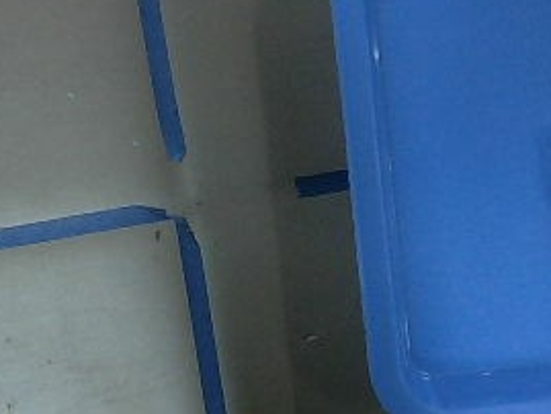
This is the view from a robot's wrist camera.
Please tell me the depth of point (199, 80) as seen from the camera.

Roughly 18 in.

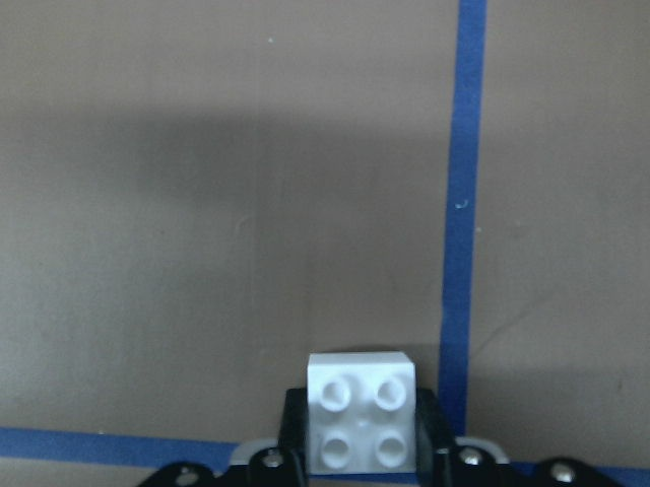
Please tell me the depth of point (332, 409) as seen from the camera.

Roughly 6 in.

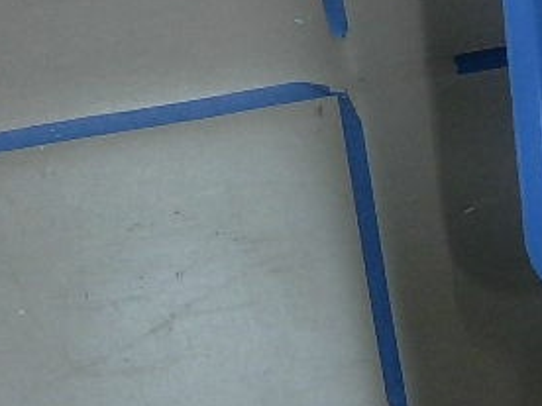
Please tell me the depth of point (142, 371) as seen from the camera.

Roughly 19 in.

